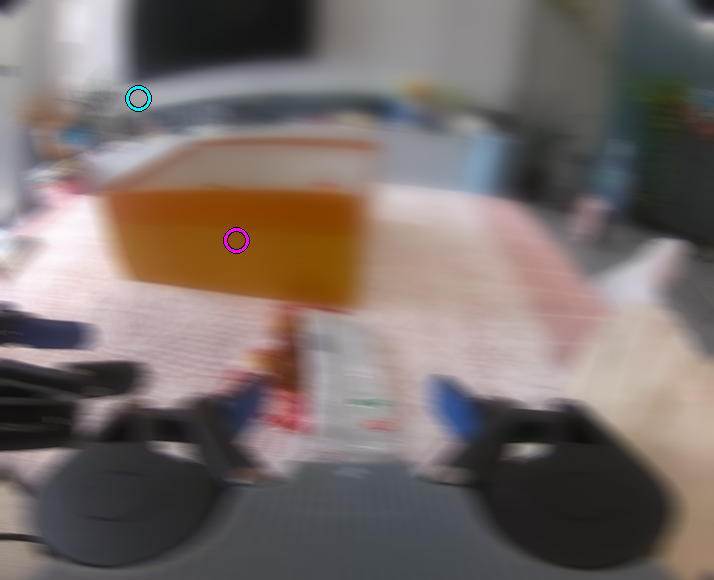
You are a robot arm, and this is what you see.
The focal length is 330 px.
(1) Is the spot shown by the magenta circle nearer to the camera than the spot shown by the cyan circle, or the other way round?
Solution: The closer one is the spot shown by the magenta circle.
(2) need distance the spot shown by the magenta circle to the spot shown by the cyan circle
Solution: About 219 cm, straight-line.
